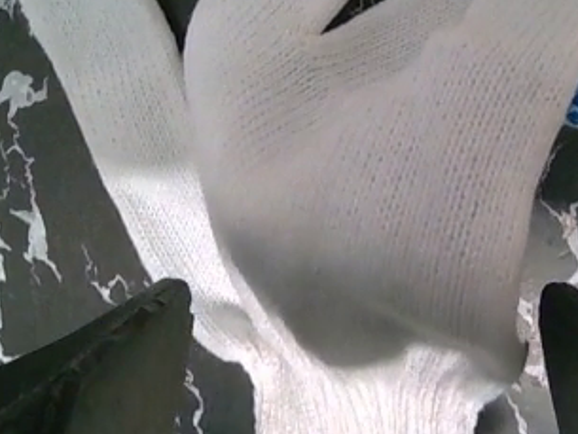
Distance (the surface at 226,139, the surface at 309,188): 3.4 cm
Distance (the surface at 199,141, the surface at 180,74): 1.9 cm
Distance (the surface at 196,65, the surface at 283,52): 2.2 cm
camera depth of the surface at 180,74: 17.8 cm
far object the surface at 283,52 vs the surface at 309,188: the surface at 283,52
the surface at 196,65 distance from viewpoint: 16.8 cm
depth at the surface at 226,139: 15.8 cm
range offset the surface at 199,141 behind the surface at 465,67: 5.0 cm
